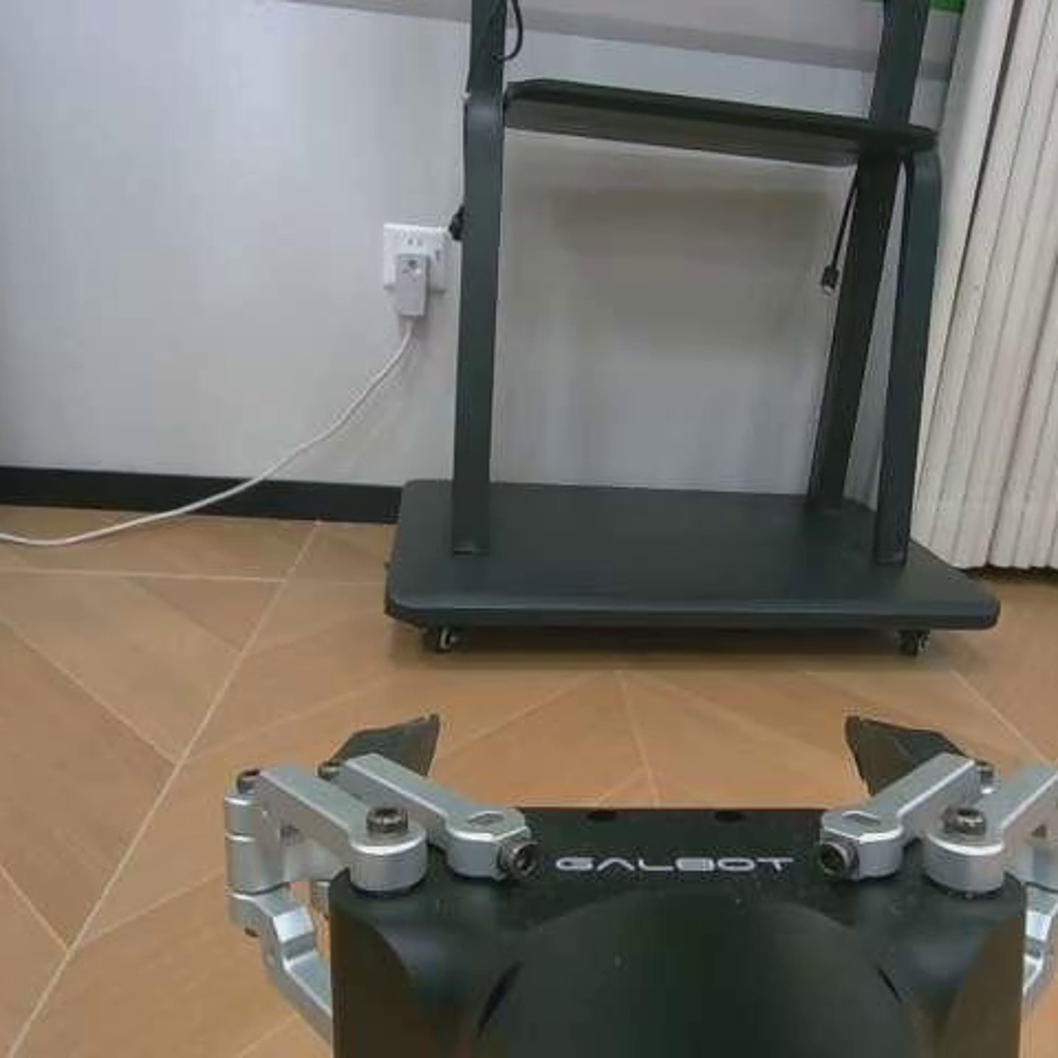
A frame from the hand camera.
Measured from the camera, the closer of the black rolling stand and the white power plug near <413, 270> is the black rolling stand.
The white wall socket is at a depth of 119.6cm.
